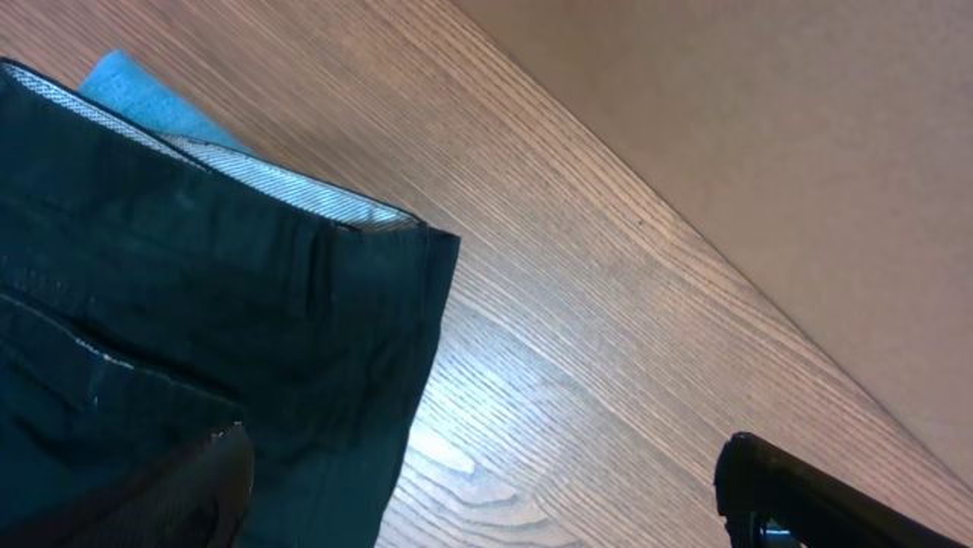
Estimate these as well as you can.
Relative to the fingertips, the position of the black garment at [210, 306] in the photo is higher.
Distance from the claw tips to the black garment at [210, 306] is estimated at 199 mm.
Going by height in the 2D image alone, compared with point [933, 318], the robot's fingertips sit lower.
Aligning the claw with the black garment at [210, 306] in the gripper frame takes 136 mm left and 47 mm down.
